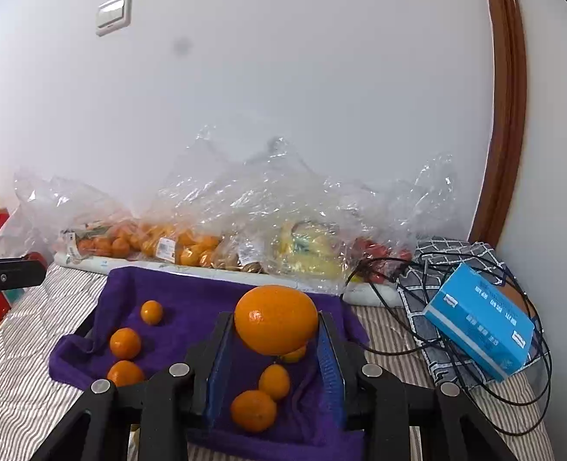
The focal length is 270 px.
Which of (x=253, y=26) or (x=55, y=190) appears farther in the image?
(x=253, y=26)

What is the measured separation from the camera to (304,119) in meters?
0.435

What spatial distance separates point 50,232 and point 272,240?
17.92 inches

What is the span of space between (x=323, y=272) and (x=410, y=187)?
210 mm

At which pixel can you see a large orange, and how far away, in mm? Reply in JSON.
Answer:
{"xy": [276, 319], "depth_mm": 100}

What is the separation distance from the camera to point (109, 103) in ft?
1.377

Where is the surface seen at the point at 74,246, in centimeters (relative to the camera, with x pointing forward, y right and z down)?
(38.7, -39.2, 2.1)

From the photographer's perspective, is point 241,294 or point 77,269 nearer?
point 241,294

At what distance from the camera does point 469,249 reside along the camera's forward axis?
0.454m

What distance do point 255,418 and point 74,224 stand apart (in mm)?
455

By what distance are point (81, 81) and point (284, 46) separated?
442mm

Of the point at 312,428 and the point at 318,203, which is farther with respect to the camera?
the point at 318,203

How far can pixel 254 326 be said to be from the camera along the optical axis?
0.100 meters

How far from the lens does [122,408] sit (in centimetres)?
5.5

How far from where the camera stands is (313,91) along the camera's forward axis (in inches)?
16.21

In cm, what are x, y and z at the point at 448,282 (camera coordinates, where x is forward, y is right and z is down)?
(28.0, 20.6, 6.0)

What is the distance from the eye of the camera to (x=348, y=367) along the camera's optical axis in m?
0.077

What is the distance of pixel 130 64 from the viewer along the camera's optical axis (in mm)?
384
